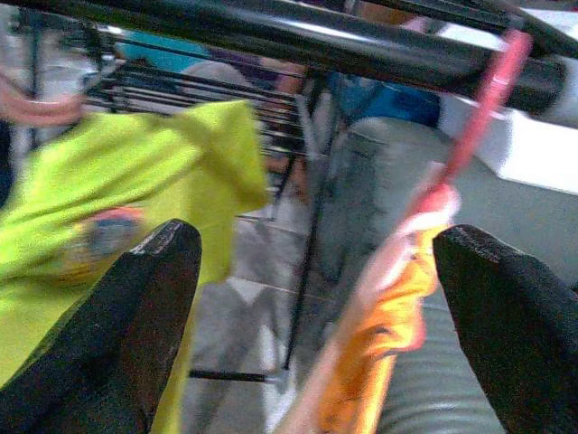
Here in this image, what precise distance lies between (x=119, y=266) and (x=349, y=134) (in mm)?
901

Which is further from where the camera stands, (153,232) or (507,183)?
(507,183)

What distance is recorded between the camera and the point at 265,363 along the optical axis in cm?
94.3

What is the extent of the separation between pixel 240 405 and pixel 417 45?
2.916 feet

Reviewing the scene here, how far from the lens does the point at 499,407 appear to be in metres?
0.075

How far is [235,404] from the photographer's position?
848mm

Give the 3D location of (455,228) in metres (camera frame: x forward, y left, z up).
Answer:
(0.097, -0.044, -0.004)

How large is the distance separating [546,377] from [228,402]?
909 millimetres

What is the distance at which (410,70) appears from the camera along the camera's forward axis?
0.464ft

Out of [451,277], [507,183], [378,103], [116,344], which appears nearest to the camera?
[116,344]

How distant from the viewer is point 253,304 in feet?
3.536

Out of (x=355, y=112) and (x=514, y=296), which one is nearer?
(x=514, y=296)

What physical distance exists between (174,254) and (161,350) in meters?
0.020

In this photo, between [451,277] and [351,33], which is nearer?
[451,277]

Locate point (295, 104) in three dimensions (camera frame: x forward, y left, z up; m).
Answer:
(0.960, -0.017, 0.284)

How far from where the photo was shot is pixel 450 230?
0.321 feet

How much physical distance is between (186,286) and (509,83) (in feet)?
0.481

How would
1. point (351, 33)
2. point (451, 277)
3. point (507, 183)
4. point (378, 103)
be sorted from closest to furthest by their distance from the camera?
point (451, 277)
point (351, 33)
point (507, 183)
point (378, 103)

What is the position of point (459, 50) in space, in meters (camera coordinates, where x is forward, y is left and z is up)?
(0.139, -0.065, 0.062)

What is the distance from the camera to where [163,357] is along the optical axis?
0.079 m

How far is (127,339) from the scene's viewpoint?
0.061 metres

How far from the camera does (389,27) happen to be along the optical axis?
5.43 inches
